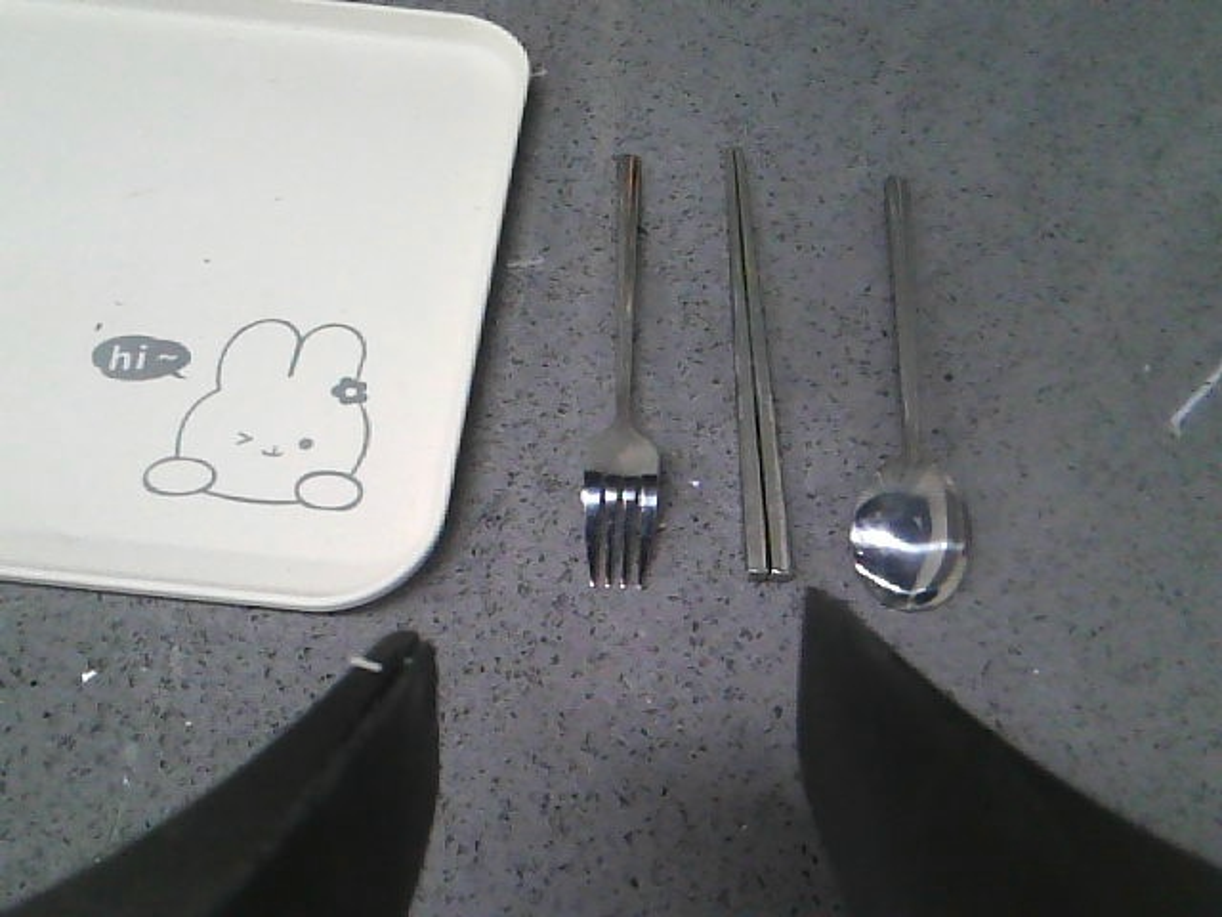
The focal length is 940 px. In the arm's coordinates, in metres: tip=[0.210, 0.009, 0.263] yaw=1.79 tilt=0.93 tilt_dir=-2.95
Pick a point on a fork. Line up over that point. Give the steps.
Fork: pixel (627, 394)
Going straight down, the gripper lands at: (616, 879)
Offset right in the picture ≈ 0.007 m
Offset up in the picture ≈ 0.149 m
Picture right, in the arm's axes = (cos(yaw), sin(yaw)) = (cos(1.79), sin(1.79)) = (-0.217, 0.976)
Picture up, in the arm's axes = (-sin(yaw), cos(yaw)) = (-0.976, -0.217)
Move = offset right * picture right + offset up * picture up = 0.007 * (-0.217, 0.976) + 0.149 * (-0.976, -0.217) = (-0.147, -0.026) m
Goal = tip + move = (0.210, 0.009) + (-0.147, -0.026) = (0.063, -0.017) m
Length of the move = sqrt((-0.147)^2 + (-0.026)^2) = 0.149 m
Lined up to begin with (within 0.02 m)? 0.149 >= 0.02, so no
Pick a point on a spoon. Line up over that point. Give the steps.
Spoon: pixel (909, 478)
Going straight down, the gripper lands at: (616, 879)
Offset right in the picture ≈ 0.099 m
Offset up in the picture ≈ 0.119 m
Picture right, in the arm's axes = (cos(yaw), sin(yaw)) = (cos(1.79), sin(1.79)) = (-0.217, 0.976)
Picture up, in the arm's axes = (-sin(yaw), cos(yaw)) = (-0.976, -0.217)
Move = offset right * picture right + offset up * picture up = 0.099 * (-0.217, 0.976) + 0.119 * (-0.976, -0.217) = (-0.138, 0.071) m
Goal = tip + move = (0.210, 0.009) + (-0.138, 0.071) = (0.072, 0.080) m
Length of the move = sqrt((-0.138)^2 + 0.071^2) = 0.155 m
Lined up to begin with (within 0.02 m)? 0.155 >= 0.02, so no
